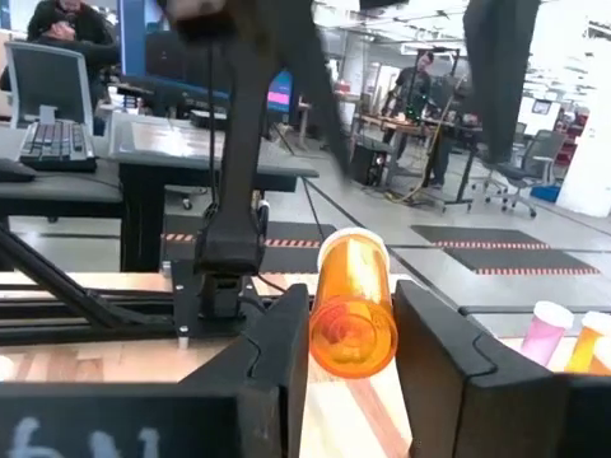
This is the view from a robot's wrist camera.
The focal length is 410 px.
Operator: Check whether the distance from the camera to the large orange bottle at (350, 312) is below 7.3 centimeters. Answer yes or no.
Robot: no
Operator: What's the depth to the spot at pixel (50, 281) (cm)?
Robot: 46.2 centimeters
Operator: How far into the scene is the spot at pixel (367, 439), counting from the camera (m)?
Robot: 0.434 meters
